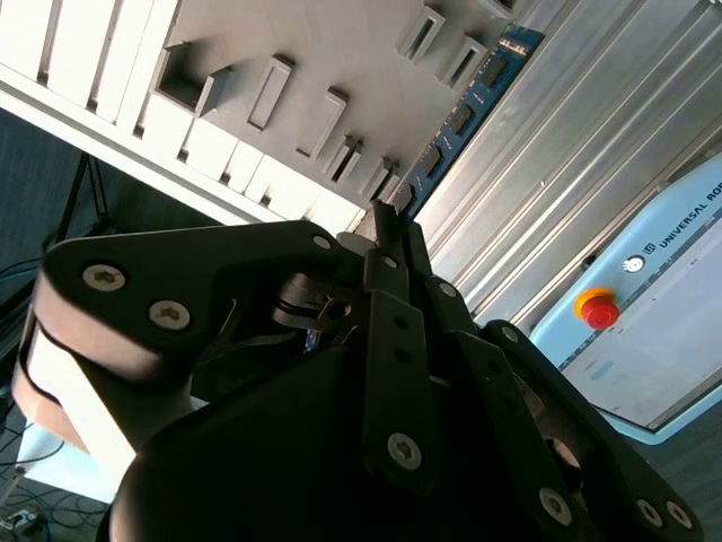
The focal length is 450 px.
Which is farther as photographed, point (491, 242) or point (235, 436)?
point (491, 242)

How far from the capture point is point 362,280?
0.390ft

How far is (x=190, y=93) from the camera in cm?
33.4

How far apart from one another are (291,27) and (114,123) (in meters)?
0.172

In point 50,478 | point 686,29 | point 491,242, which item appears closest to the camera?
point 686,29

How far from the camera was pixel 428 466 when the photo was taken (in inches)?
2.71

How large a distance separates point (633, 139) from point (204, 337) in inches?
15.46

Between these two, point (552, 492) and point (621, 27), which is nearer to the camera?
point (552, 492)

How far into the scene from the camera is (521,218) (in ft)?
1.307

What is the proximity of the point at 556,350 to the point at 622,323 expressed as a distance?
0.209 feet

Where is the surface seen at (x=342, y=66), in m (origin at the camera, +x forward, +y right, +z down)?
(0.333, -0.013, -0.150)

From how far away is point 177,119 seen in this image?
36.6 centimetres

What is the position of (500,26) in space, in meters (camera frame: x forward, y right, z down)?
(0.314, 0.100, -0.171)

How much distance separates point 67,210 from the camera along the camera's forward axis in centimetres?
103.0

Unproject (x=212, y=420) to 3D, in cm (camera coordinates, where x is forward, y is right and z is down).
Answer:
(6.6, -2.2, 2.3)

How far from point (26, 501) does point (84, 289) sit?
255.2 cm

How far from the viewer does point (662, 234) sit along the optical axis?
36.3cm

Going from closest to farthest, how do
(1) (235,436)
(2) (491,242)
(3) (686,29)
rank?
1. (1) (235,436)
2. (3) (686,29)
3. (2) (491,242)

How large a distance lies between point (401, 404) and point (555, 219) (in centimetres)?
36.7

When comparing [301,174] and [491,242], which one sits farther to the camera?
[491,242]

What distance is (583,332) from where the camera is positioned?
42.0 cm

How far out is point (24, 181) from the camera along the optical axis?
125.5 centimetres

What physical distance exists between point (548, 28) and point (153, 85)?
0.930 ft
